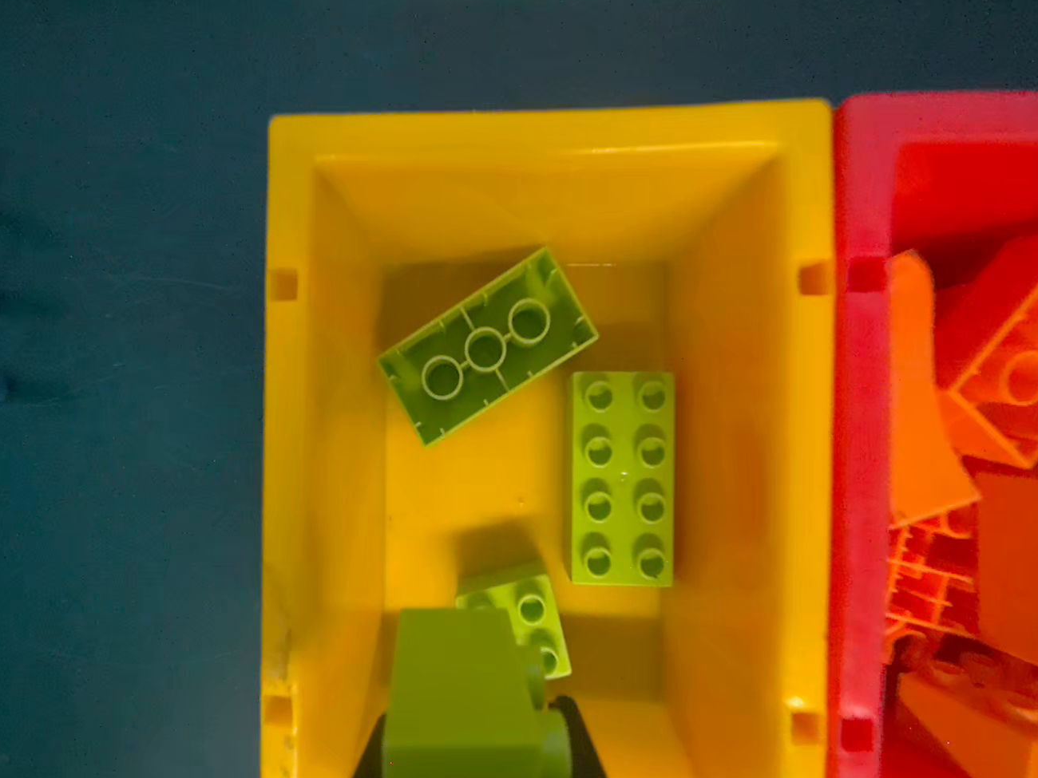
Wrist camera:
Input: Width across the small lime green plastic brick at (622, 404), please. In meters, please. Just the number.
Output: 0.033
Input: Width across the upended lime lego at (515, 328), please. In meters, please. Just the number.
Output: 0.032
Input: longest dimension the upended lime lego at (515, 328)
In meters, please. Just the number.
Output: 0.066
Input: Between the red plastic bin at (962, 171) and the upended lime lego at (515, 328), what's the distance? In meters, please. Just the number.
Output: 0.116
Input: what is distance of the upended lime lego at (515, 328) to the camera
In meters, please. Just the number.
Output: 0.174
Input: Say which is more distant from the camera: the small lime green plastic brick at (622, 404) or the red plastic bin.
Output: small lime green plastic brick
